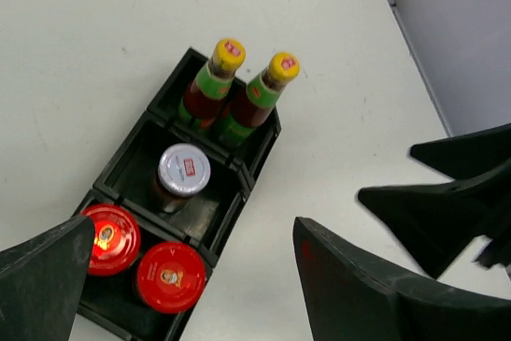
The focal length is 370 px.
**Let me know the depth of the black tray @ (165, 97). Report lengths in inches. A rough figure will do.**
19 in.

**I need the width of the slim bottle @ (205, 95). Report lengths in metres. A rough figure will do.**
0.04 m.

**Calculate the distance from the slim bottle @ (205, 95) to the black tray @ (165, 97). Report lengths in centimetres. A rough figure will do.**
8 cm.

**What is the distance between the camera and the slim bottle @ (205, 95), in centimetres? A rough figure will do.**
43 cm.

